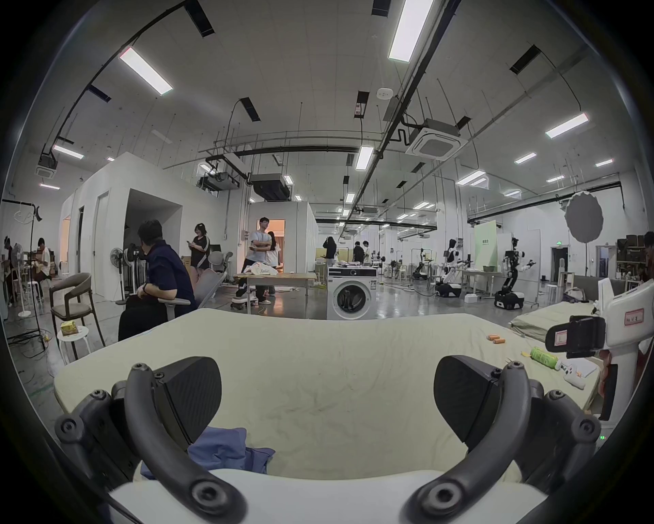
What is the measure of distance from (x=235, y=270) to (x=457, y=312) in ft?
22.156

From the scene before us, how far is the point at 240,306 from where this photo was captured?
3140 millimetres

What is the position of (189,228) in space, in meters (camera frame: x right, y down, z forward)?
(-4.163, -1.032, 4.814)

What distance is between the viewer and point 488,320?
7.955ft

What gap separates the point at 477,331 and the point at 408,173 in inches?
369.07

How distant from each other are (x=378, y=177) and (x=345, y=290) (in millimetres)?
8404

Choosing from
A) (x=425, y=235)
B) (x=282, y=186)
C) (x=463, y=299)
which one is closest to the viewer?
(x=463, y=299)

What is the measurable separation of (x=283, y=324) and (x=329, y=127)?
6584mm

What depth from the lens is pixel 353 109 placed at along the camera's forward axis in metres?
4.522

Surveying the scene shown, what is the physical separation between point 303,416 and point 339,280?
6.281 feet

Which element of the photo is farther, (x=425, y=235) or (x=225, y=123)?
(x=425, y=235)

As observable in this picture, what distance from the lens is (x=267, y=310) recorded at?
3.232m

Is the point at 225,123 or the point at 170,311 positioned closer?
the point at 170,311

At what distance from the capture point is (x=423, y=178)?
21.631ft

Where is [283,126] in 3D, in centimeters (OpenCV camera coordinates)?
(-149.1, -456.9, 535.6)

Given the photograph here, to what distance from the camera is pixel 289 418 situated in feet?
1.211

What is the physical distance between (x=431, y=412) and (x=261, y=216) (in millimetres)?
7769

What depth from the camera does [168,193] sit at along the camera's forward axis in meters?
3.790

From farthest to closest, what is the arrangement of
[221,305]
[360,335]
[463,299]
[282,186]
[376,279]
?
[282,186] > [463,299] > [221,305] > [376,279] > [360,335]

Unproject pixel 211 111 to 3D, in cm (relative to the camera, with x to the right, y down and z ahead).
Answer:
(-359.1, -465.8, 400.4)

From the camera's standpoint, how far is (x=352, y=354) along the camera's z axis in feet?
2.433

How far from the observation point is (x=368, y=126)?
17.358 feet

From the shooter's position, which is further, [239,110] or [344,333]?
[239,110]
